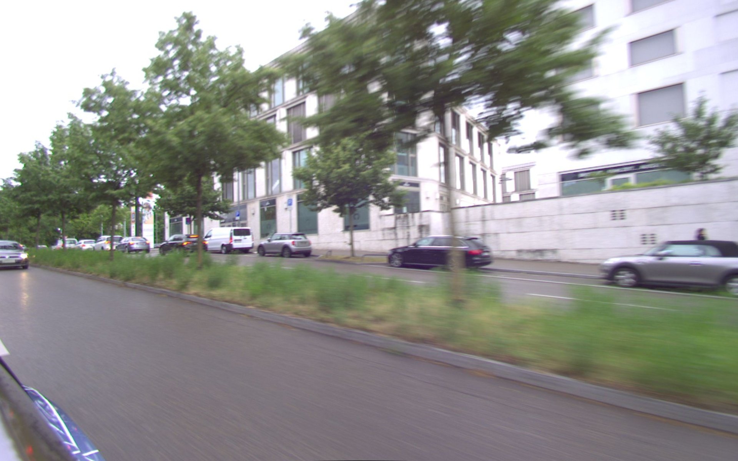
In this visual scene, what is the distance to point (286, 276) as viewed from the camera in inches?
342

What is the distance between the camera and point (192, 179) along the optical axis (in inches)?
504

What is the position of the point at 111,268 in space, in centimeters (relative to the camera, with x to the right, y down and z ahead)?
(-955, 145, 1456)

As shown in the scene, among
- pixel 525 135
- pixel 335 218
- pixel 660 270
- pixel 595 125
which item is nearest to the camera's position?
pixel 595 125

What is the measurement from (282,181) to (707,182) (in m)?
29.1

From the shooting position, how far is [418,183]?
95.6 feet

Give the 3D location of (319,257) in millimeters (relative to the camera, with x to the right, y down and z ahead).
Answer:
(-2336, 1451, 20258)

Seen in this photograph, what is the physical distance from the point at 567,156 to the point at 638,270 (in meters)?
14.2

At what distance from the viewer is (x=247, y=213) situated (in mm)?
38096

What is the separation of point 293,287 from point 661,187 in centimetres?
1692

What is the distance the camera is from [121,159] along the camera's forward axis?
16365mm

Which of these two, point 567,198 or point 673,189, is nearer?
point 673,189

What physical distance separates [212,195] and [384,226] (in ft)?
49.0

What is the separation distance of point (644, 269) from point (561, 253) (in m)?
8.43

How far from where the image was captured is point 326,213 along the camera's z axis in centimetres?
3049

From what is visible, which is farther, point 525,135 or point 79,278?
point 79,278

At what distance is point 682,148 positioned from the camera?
54.9 feet

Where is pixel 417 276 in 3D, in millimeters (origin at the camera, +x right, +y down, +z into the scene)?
(1940, 1635, 13771)

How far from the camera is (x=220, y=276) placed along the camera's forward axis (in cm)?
888

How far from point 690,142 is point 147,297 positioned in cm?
2096

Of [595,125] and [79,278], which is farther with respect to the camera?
[79,278]

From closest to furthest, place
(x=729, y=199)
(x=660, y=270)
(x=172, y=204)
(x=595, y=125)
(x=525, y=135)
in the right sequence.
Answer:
(x=595, y=125) < (x=525, y=135) < (x=660, y=270) < (x=729, y=199) < (x=172, y=204)

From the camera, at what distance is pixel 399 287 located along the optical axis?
24.1 ft
